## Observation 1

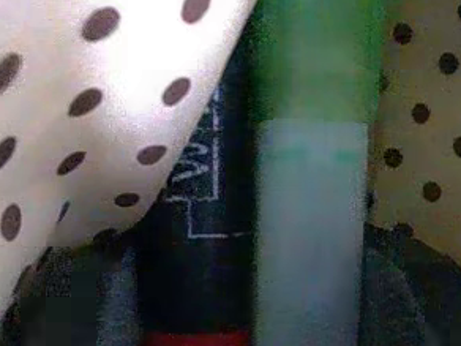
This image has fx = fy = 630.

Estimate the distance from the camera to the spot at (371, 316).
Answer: Approx. 3.3 inches
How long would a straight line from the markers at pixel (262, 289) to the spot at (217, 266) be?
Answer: Approx. 0.3 inches
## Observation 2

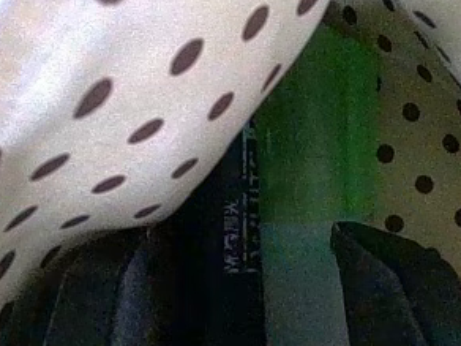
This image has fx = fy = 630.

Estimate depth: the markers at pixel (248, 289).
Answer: Approx. 4.1 inches
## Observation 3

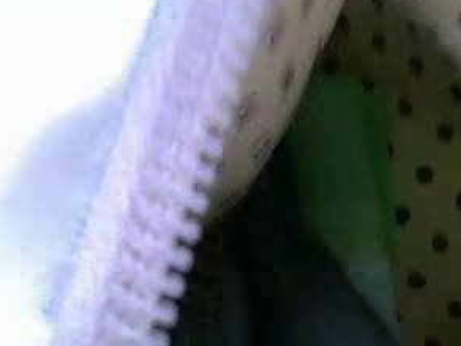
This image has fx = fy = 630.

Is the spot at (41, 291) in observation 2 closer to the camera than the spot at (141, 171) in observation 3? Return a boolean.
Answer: False
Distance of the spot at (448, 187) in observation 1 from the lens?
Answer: Approx. 4.0 inches
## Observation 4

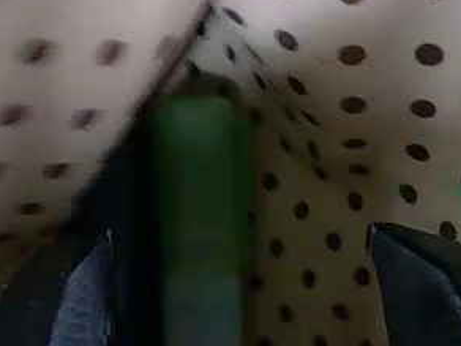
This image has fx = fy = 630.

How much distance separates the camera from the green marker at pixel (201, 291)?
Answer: Approx. 4.6 inches
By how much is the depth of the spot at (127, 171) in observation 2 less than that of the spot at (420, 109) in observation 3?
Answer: 1.0 inches
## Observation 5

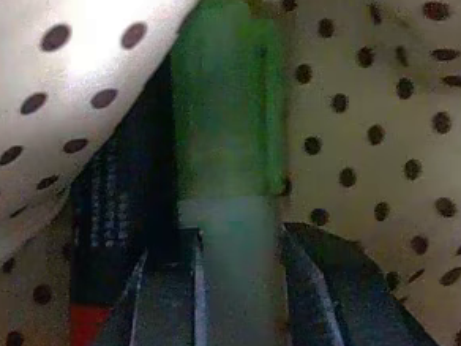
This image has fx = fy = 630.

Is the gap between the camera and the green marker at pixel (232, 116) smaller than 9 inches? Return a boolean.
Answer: True
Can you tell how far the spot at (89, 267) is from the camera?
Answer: Approx. 3.8 inches
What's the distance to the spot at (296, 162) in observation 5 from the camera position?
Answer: Approx. 4.4 inches
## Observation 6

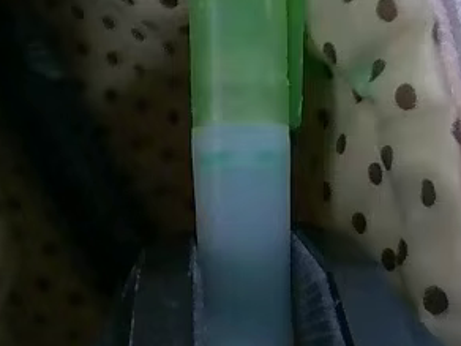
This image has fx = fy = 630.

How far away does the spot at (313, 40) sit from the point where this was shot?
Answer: Approx. 4.0 inches
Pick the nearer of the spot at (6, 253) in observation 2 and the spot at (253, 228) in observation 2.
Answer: The spot at (6, 253) in observation 2
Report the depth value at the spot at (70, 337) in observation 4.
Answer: Approx. 3.0 inches
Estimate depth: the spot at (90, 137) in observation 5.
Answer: Approx. 3.6 inches
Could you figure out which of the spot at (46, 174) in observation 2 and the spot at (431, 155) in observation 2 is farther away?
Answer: The spot at (431, 155) in observation 2
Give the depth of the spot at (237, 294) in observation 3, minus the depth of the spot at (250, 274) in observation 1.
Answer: -0.9 inches
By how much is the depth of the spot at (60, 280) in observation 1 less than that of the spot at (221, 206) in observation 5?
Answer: 1.0 inches
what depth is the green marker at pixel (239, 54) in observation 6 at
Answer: Approx. 3.6 inches
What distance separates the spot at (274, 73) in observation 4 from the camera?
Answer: Approx. 4.4 inches
